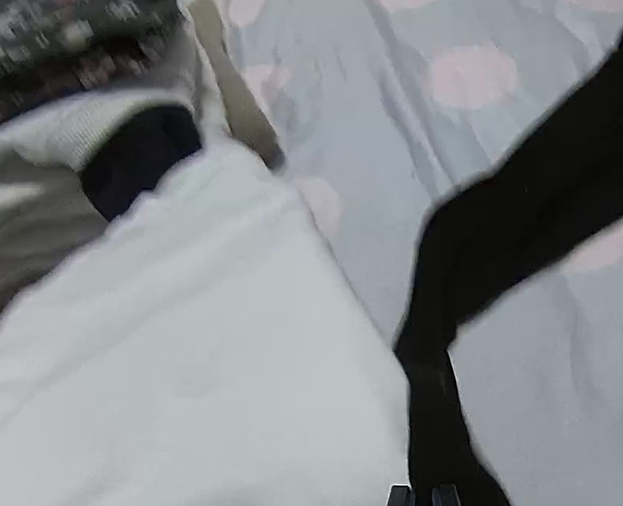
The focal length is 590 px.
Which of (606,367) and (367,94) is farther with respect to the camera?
(367,94)

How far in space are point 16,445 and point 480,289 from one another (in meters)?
0.249

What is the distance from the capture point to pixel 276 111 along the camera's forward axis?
0.444m

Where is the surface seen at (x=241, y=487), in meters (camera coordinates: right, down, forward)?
(-0.025, 0.077, 0.185)

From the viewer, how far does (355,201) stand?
0.372 meters

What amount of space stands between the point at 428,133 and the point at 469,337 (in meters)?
0.158

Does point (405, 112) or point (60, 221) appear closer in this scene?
point (60, 221)

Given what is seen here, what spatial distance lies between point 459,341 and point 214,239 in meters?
0.138

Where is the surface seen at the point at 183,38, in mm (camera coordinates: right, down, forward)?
(-82, -132, 338)

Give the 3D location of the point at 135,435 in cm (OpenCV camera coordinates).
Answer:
(-6.9, 6.6, 20.9)

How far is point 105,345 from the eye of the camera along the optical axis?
247mm

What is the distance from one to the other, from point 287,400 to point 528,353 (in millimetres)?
151

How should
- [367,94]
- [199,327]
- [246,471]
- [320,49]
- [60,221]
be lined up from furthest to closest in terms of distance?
[320,49], [367,94], [60,221], [199,327], [246,471]

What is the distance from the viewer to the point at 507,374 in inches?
11.25

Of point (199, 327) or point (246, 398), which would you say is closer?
point (246, 398)

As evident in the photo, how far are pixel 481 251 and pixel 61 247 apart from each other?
0.861ft

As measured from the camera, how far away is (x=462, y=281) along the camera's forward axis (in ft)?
1.053

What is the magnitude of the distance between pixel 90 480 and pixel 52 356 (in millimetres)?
74

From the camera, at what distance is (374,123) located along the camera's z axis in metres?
0.411

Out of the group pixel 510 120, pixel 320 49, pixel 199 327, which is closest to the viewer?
pixel 199 327

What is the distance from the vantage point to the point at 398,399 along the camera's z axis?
0.190 metres

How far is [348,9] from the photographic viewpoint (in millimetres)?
517

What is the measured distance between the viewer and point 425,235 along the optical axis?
0.343 meters
